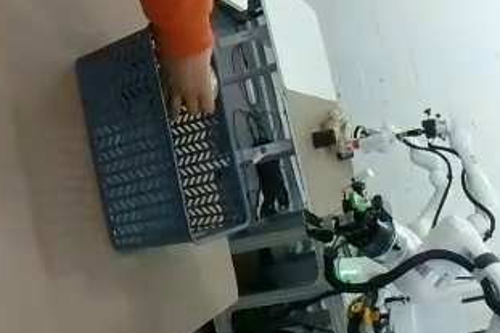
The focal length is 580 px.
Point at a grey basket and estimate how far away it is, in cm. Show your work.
Pixel: (169, 177)
Edge pixels: (135, 33), (184, 242)
Apparent size = sqrt((184 - 135)^2 + (242 - 33)^2) = 215 px
Actual size ≈ 27.7 cm
Distance = focal length * actual size / apparent size = 580 * 27.7 / 215 = 74.7 cm
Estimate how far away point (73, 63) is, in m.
0.756
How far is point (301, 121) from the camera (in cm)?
257.9
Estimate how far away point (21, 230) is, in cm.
61.3
